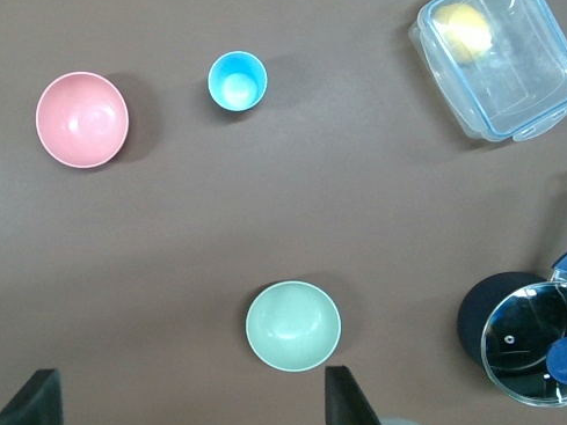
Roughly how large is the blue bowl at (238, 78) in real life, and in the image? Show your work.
Real size ~ 8.3 cm
Edges: (237, 51), (237, 110)
Apparent size = 110 - 51 = 59 px
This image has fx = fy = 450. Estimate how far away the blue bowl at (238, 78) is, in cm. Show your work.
Depth = focal length * real size / apparent size = 450 * 8.3 / 59 = 63.3 cm
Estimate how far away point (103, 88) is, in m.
0.654
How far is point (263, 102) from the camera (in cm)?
66.6
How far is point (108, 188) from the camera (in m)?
0.696
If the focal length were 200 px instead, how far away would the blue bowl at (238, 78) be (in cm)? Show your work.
Depth = focal length * real size / apparent size = 200 * 8.3 / 59 = 28.1 cm
